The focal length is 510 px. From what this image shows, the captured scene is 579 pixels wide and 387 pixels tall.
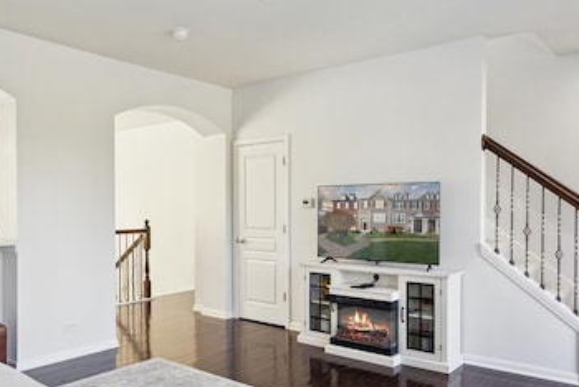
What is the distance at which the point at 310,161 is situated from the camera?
5743mm

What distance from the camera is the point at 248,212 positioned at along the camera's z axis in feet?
20.6

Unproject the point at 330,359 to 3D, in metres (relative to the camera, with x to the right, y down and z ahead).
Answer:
(0.37, 1.54, 4.73)

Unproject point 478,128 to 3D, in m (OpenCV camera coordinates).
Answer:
(1.67, -0.57, 4.64)

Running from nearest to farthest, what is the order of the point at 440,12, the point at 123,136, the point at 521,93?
the point at 440,12, the point at 521,93, the point at 123,136

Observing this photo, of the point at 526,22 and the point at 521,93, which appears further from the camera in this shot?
the point at 521,93

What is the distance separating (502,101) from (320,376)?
11.7 ft

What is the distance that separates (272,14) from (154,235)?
246 inches

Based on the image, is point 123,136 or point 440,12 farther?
point 123,136

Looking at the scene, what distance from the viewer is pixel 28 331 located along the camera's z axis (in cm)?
435

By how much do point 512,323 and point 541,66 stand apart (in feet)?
8.94

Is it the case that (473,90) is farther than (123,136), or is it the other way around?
(123,136)

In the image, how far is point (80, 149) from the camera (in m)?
4.79

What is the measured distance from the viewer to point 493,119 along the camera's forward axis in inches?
226

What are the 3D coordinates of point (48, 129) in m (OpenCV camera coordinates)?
(-2.17, -0.57, 4.55)

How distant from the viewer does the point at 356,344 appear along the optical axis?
4787 mm

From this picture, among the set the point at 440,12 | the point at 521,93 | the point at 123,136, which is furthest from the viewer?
the point at 123,136

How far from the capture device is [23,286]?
14.2 ft

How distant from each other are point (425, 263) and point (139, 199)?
6.29m

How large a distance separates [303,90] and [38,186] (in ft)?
9.64

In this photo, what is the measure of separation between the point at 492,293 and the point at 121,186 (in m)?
7.34

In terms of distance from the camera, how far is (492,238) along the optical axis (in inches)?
223

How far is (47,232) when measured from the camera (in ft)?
14.8
